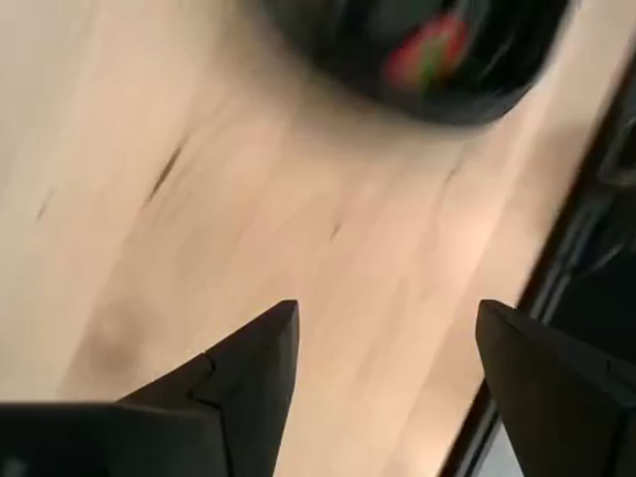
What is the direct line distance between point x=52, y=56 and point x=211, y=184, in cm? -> That's roughly 8.5 cm.
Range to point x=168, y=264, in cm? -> Roughly 21.9 cm.
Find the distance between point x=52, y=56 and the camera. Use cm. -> It's about 18.9 cm away.
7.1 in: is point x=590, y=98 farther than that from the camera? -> yes
